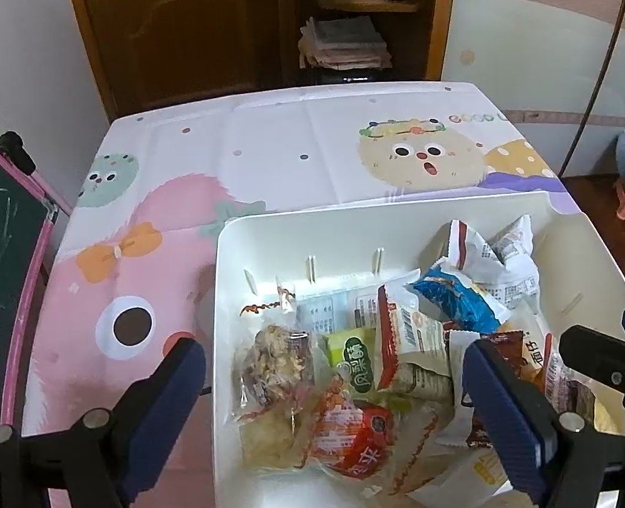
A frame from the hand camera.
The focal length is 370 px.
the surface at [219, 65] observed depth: 1450 mm.
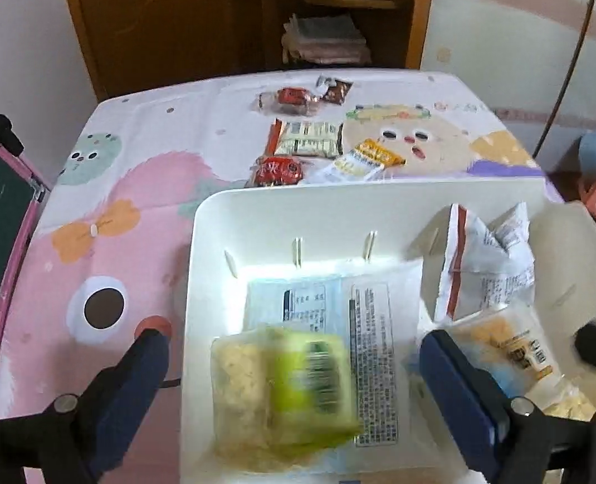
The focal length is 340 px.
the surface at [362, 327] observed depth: 211 mm.
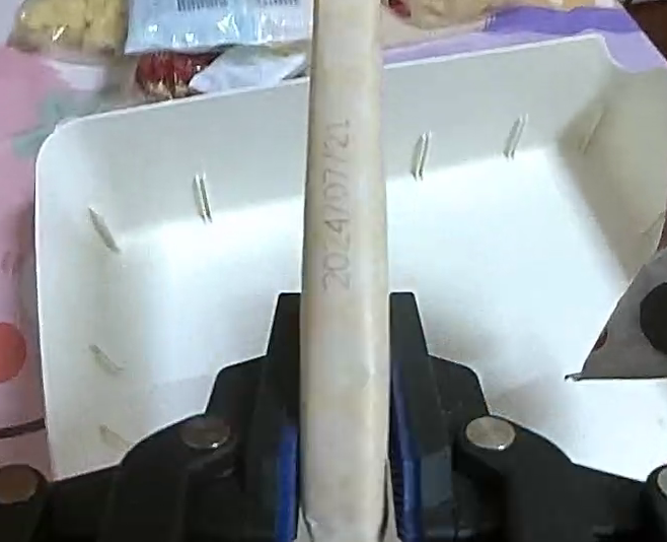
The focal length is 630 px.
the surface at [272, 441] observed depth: 81 mm.
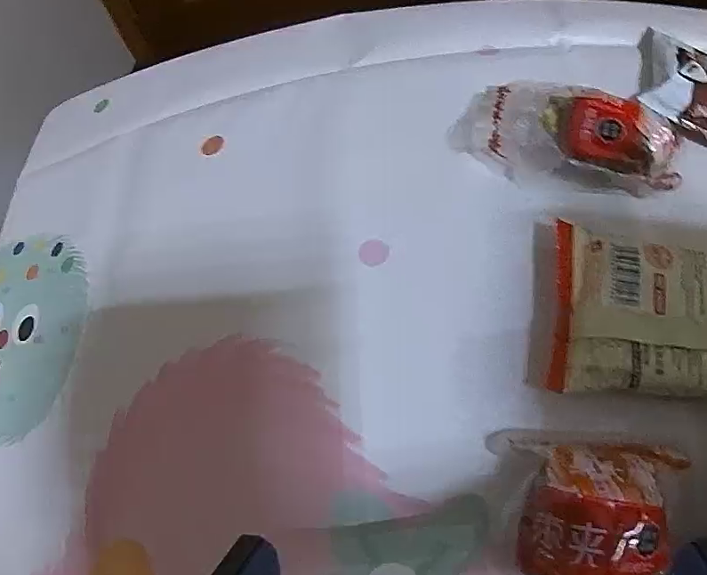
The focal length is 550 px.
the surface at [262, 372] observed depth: 208 mm.
